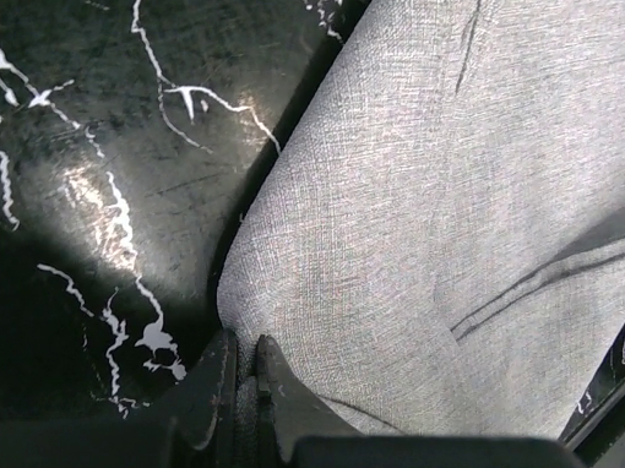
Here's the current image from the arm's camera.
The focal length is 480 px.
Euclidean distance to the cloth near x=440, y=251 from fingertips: 8.7 centimeters
